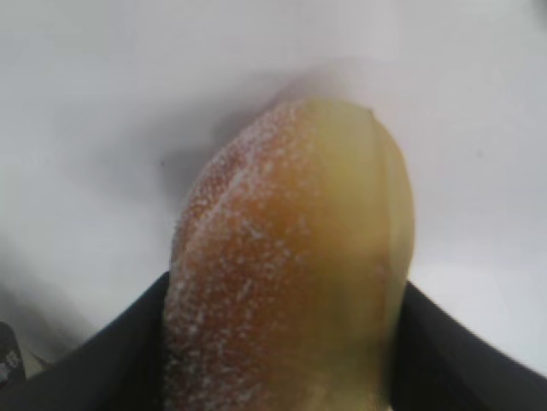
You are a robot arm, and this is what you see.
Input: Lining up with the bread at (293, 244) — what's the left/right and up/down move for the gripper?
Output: 0.002 m to the right and 0.033 m up
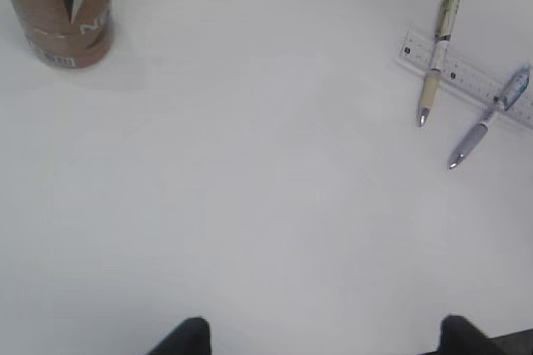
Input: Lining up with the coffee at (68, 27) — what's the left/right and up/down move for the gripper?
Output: 0.152 m to the left and 0.072 m up
